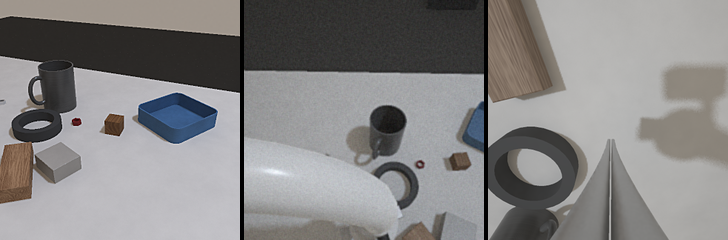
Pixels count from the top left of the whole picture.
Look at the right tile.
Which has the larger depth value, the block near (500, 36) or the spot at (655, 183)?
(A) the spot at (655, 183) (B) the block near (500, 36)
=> A
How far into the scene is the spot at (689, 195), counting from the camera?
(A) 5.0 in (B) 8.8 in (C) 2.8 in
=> B
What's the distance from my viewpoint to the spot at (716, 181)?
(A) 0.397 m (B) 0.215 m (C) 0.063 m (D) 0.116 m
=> B
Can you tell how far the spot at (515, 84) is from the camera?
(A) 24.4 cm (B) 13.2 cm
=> B
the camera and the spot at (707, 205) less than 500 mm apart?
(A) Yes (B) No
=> A
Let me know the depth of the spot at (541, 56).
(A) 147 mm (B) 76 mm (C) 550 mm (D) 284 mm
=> A
